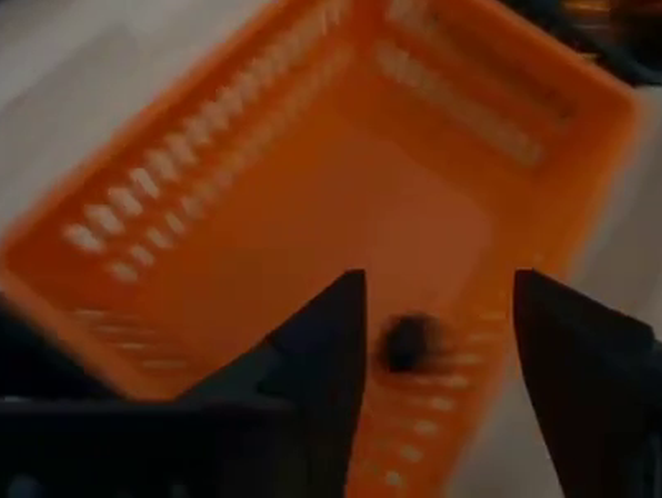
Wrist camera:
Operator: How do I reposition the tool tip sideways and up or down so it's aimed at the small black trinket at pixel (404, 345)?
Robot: left by 1.0 cm; down by 4.2 cm
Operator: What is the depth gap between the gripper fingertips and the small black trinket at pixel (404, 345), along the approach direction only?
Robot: roughly 4.5 cm
